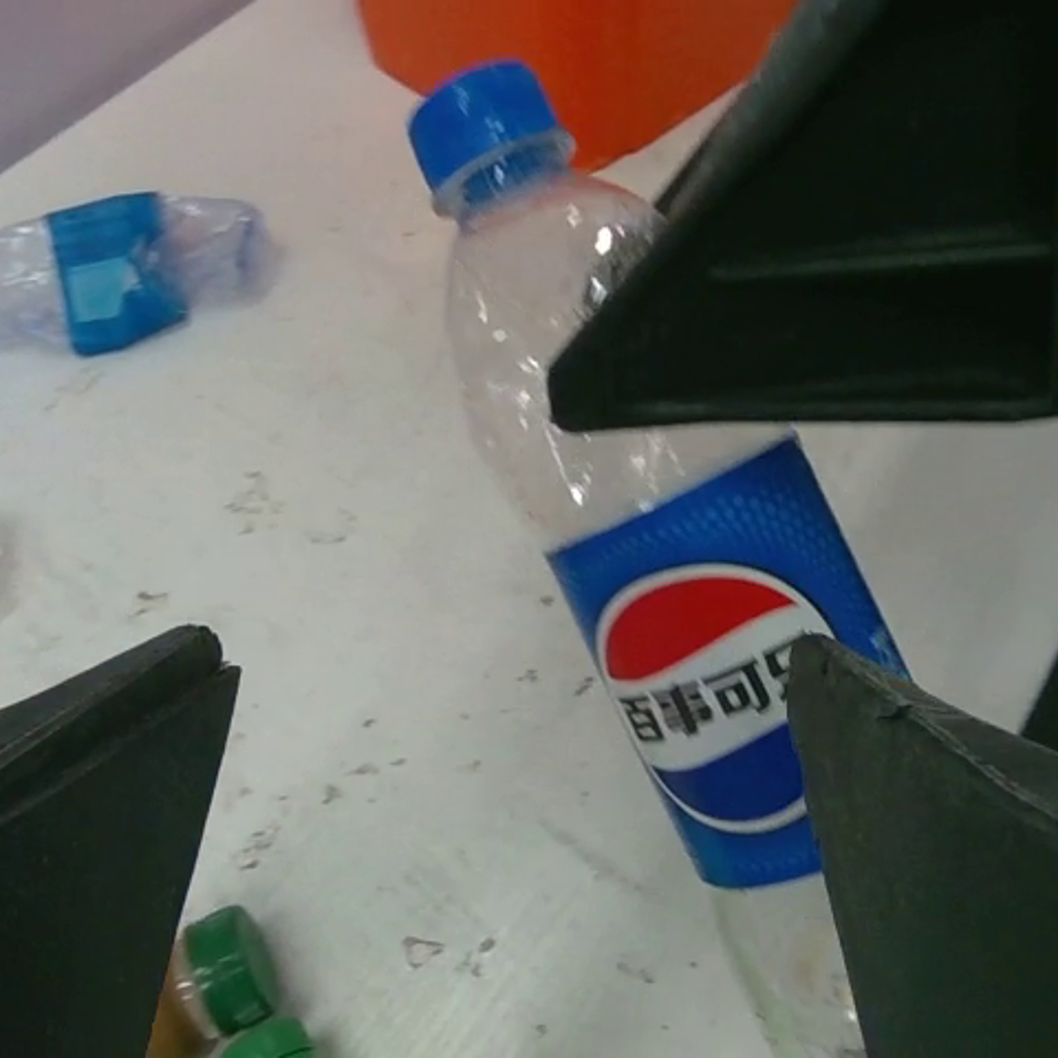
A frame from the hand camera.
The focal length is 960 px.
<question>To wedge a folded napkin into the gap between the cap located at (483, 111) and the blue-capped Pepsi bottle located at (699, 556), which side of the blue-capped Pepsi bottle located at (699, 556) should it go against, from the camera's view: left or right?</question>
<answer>Left</answer>
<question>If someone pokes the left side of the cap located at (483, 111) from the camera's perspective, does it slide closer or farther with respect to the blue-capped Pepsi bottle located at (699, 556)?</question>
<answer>Closer</answer>
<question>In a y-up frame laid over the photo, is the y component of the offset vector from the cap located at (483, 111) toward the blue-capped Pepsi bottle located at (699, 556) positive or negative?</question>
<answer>Negative</answer>
